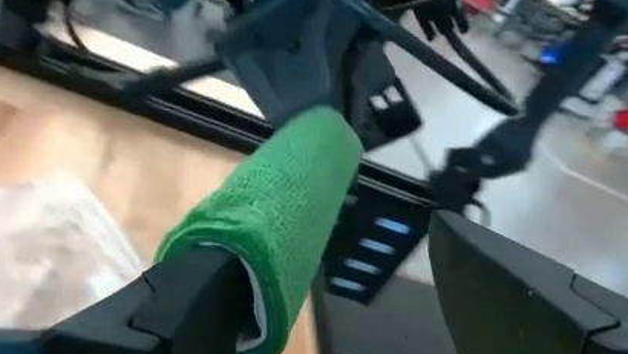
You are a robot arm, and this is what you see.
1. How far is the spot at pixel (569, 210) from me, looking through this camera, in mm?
Close to 3253mm.
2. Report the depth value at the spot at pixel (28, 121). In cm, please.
The depth is 48.5cm.
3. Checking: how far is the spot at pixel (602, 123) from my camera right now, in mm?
Estimated at 4589mm.
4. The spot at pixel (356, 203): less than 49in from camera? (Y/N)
Y
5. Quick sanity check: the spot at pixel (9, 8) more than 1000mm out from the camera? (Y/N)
N
